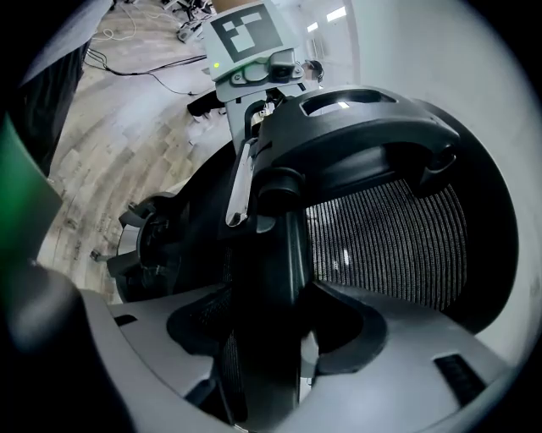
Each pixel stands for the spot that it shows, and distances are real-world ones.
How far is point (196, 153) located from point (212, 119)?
907 mm

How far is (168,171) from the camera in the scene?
107.9 centimetres

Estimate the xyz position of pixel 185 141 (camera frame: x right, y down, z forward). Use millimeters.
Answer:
(-1081, -934, 1281)

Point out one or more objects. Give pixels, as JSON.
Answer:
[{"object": "mesh", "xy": [389, 237]}]

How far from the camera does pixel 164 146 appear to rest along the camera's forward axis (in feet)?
3.370

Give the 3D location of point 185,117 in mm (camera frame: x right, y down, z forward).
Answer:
(-1155, -1313, 1255)

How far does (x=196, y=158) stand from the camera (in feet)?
4.774

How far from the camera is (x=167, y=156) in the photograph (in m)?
1.065

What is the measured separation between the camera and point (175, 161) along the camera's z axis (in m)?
1.165

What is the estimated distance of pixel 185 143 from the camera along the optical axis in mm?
1297

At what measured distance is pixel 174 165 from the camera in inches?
45.17

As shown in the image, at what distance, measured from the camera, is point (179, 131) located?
119.9 centimetres
